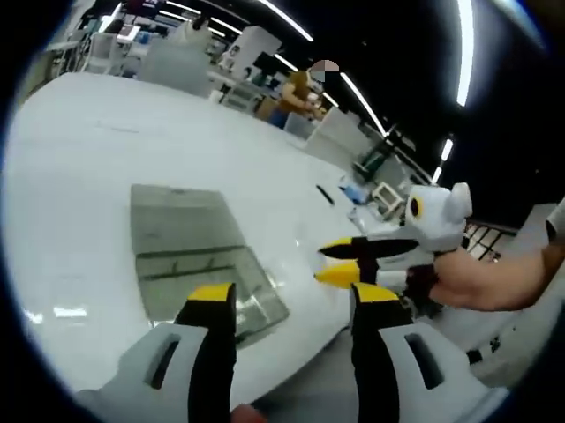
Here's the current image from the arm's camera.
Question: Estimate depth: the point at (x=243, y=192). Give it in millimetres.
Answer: Approximately 440 millimetres

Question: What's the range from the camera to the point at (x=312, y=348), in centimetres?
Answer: Approximately 23 centimetres

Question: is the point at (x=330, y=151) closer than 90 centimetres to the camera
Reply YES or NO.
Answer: NO

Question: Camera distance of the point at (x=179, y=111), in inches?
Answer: Approximately 22 inches

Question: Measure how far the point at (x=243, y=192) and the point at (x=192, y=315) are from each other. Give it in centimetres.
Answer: Approximately 39 centimetres

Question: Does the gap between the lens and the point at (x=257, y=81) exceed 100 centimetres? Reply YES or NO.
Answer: YES

